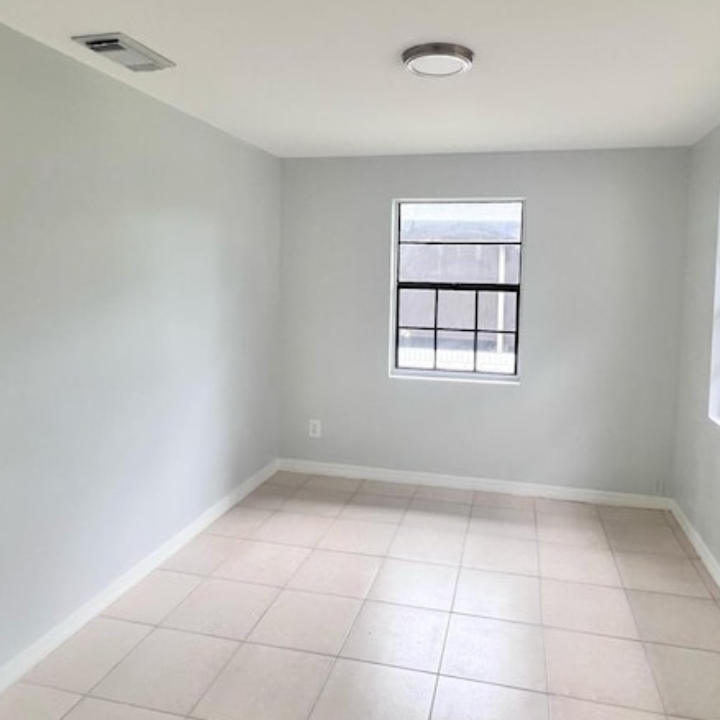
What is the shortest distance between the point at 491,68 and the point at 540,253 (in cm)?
179

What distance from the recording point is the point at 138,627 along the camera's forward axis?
8.62 feet

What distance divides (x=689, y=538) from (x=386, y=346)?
2284mm

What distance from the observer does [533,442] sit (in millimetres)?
4110

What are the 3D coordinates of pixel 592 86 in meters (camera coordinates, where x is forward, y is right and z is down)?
(2.57, 1.00, -1.17)

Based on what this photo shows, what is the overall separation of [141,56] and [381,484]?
3.05 metres

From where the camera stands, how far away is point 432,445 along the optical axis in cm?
434

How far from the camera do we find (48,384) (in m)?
2.41

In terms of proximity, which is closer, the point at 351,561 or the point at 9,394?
the point at 9,394

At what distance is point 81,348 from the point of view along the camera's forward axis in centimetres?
257

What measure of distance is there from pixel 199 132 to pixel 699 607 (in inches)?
136

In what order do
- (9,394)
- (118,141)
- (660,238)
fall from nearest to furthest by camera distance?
(9,394), (118,141), (660,238)

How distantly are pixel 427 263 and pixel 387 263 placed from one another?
29 centimetres

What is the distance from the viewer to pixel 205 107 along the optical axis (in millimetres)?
3092

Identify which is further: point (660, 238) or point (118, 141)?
point (660, 238)

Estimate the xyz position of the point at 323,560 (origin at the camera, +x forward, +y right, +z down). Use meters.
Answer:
(3.23, -0.19, 1.07)

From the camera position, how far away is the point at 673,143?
141 inches

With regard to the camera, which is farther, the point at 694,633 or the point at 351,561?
the point at 351,561

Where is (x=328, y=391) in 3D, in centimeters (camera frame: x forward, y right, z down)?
(452, -22, 23)

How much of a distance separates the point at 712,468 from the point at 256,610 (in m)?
2.42

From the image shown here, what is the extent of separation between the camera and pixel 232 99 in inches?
115

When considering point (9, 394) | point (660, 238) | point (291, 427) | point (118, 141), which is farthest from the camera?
point (291, 427)

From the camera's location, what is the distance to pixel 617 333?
12.8ft
